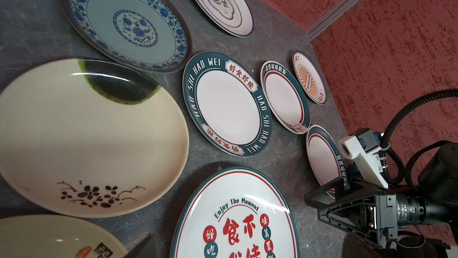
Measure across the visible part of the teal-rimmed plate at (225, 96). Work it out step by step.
Real span ≈ 17.8 cm
Edges: (193, 56), (260, 151)
Apparent span = √((260 - 193)² + (151 - 56)²) = 116 px
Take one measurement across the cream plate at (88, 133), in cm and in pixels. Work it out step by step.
Real span ≈ 14.4 cm
Edges: (82, 217), (93, 59)
Apparent span = √((93 - 82)² + (217 - 59)²) = 158 px
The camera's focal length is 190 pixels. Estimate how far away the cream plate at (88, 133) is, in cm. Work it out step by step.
Distance = focal length · real span / apparent span = 190 · 14.4 / 158 = 17.3 cm
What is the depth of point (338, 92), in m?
0.80
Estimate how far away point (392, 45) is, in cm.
67.0
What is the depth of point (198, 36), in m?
0.34
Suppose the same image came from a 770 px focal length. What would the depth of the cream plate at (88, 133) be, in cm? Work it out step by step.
Distance = focal length · real span / apparent span = 770 · 14.4 / 158 = 70.2 cm
